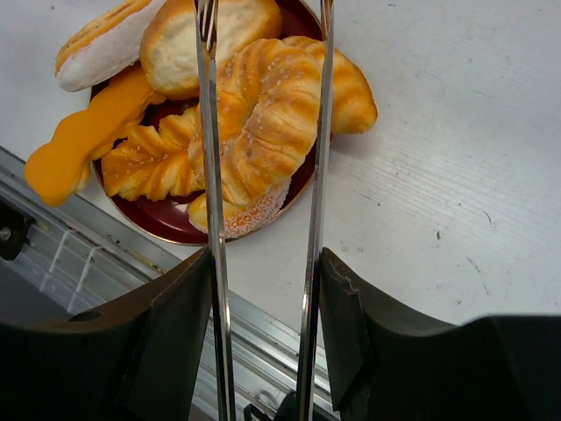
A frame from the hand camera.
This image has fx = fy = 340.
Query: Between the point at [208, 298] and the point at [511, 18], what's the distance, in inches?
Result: 14.4 inches.
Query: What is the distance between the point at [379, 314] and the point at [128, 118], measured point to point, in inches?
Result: 15.0 inches.
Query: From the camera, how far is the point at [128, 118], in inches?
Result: 15.0 inches.
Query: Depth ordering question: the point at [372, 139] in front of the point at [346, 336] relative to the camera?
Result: No.
